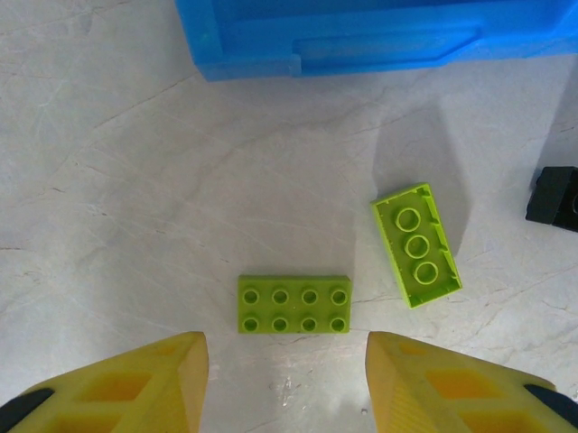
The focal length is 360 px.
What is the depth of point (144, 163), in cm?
19.2
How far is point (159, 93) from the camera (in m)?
0.19
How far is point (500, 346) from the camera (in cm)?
21.7
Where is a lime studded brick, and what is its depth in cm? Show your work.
Pixel: (275, 304)
Opposite edges: (238, 304), (349, 304)
Span in the image = 349 - 238 = 111 px
Physical span ≈ 6.2 cm
Depth = focal length · physical span / span in the image = 360 · 6.2 / 111 = 20.1 cm
